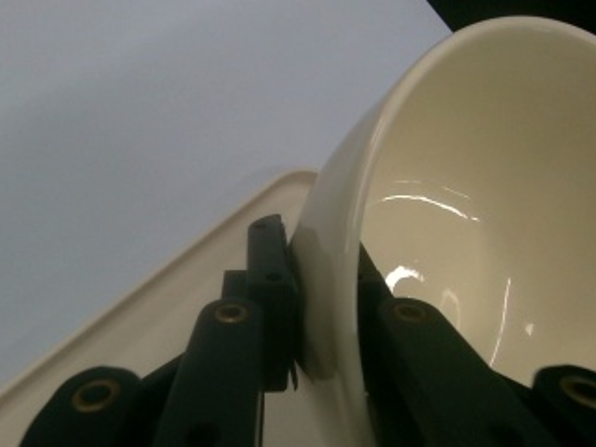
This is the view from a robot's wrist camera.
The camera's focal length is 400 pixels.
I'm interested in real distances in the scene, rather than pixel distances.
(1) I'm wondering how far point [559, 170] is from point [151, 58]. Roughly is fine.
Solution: Straight line: 0.19 m.
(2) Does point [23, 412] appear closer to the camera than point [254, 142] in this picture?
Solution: Yep
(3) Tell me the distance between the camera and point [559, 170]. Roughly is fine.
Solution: About 0.11 m.
